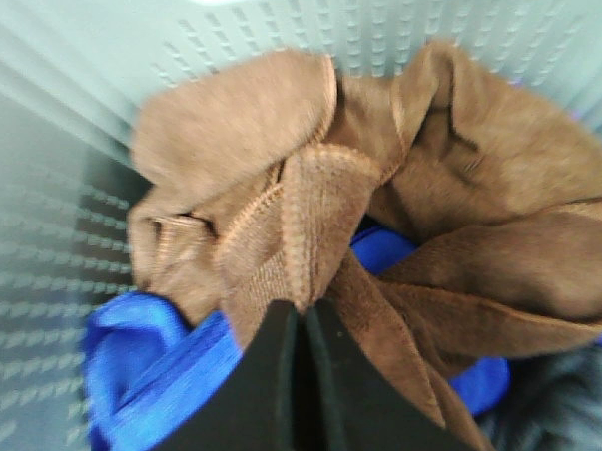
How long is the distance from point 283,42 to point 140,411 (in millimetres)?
156

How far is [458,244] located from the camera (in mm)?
193

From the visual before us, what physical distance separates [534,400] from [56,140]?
217 mm

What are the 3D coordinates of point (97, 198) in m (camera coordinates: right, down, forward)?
(-0.091, -0.012, 0.220)

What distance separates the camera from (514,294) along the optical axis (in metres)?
0.180

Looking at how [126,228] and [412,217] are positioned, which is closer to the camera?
[412,217]

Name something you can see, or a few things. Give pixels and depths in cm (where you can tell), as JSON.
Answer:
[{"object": "dark grey cloth", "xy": [559, 417], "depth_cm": 19.8}, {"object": "blue cloth", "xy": [145, 357], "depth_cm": 21.4}, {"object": "rust-brown towel", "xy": [309, 199]}]

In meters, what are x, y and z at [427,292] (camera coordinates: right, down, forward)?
(0.049, 0.026, 0.192)

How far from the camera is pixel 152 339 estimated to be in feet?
0.729

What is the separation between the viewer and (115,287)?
0.769 ft

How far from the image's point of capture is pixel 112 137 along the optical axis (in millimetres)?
224

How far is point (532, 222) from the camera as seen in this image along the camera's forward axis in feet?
0.612

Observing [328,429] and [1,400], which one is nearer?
[328,429]

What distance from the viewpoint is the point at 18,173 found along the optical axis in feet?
0.571

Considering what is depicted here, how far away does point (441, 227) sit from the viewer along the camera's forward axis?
0.209m

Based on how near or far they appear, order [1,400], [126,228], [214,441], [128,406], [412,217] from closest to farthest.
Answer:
[214,441]
[1,400]
[128,406]
[412,217]
[126,228]

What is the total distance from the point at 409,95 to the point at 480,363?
11.3cm

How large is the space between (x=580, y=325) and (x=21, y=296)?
0.192m
